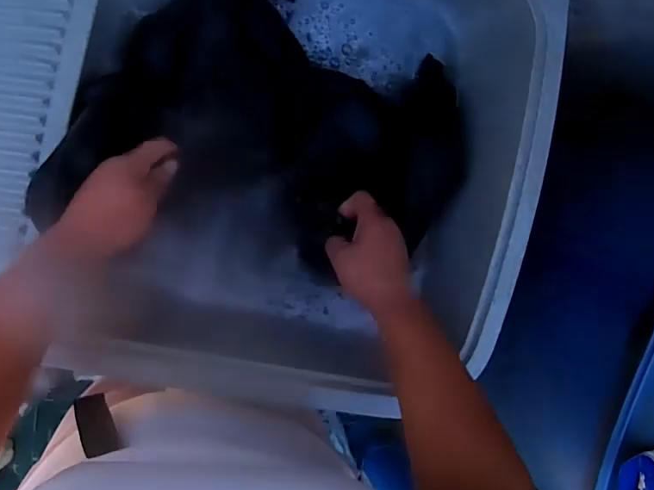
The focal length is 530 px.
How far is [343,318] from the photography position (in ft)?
2.170

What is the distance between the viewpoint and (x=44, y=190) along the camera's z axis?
0.408 metres

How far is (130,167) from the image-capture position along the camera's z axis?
1.349ft

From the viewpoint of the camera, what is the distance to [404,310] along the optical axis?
1.594ft

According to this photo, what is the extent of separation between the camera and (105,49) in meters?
0.542

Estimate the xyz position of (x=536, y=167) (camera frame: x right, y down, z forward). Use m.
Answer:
(0.232, -0.086, 0.544)

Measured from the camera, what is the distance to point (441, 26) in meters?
0.646

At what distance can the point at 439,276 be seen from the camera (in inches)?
25.20

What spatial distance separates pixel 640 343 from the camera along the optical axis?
0.548 m

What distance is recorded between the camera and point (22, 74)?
0.429 m
